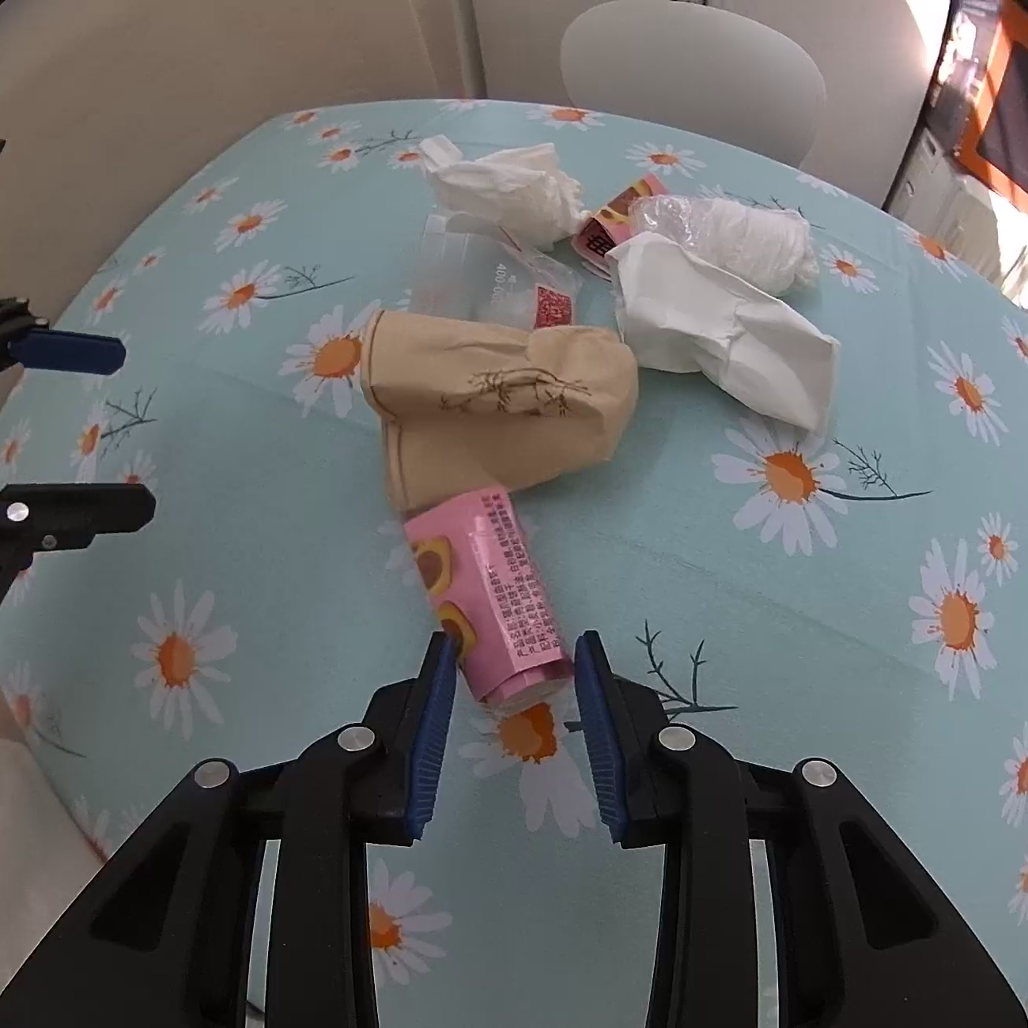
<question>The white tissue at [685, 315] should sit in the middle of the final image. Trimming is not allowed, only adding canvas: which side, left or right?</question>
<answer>right</answer>
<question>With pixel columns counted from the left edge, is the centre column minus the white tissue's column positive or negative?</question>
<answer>negative</answer>
